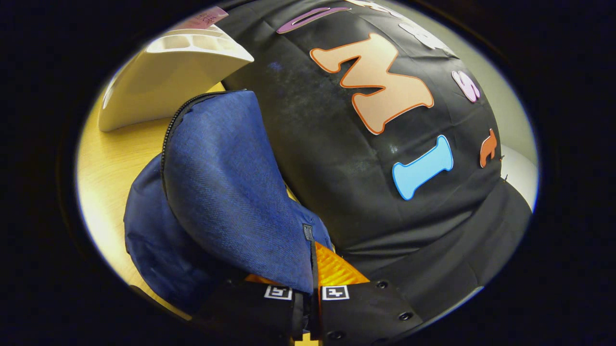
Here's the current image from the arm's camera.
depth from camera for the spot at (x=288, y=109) Estimated at 436 mm.
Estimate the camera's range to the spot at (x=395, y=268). About 551 mm.
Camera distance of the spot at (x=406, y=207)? Around 489 mm.
